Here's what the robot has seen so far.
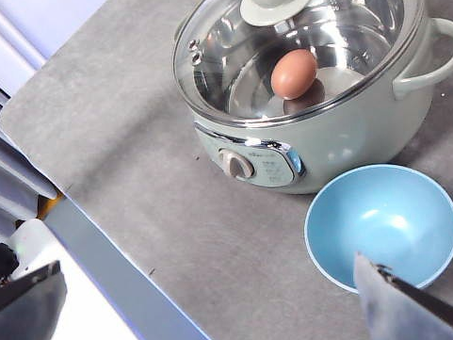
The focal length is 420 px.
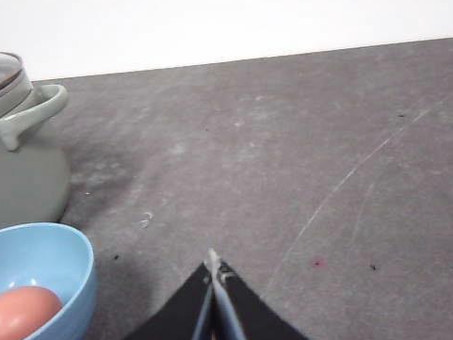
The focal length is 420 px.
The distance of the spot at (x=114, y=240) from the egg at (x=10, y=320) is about 12 centimeters.
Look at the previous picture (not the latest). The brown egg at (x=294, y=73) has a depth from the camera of 45 centimeters.
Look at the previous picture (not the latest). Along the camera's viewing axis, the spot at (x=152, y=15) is 78 centimeters out.
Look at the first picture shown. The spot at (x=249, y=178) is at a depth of 42 centimeters.
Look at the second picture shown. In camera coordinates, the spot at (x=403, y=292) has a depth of 27 centimeters.
